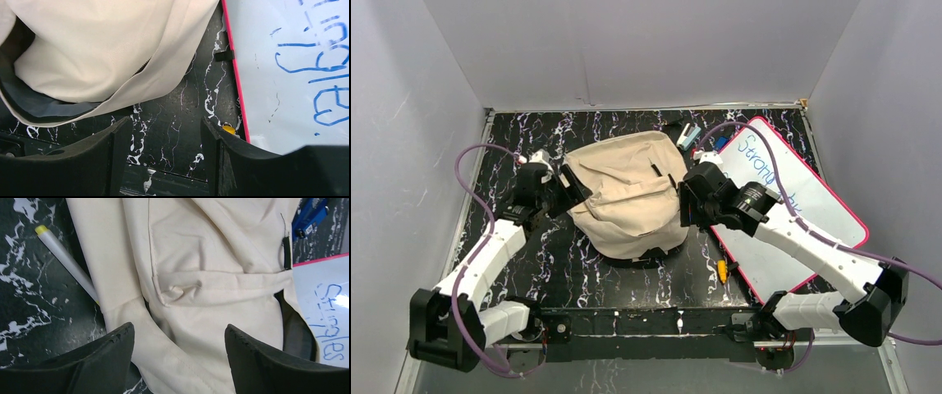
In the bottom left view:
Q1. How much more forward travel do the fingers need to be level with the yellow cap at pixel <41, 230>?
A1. 0.094 meters.

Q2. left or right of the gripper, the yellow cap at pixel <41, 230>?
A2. My answer: left.

